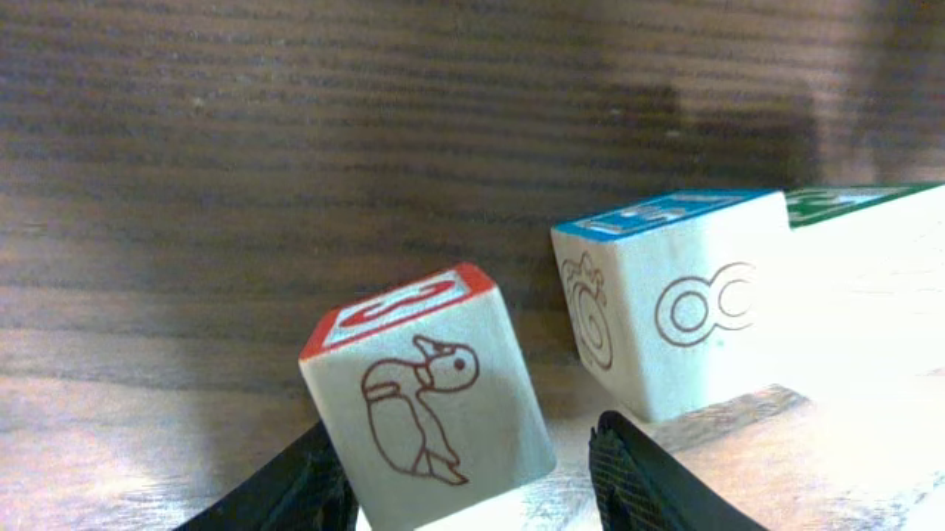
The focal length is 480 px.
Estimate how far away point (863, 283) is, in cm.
8.0
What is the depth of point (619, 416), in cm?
8.7
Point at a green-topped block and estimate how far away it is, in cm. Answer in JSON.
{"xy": [871, 282], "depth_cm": 8.0}
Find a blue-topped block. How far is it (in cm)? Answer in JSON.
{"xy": [672, 303], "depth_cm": 7.3}
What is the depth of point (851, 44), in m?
0.10
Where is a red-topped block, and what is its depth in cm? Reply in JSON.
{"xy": [430, 390], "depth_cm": 6.8}
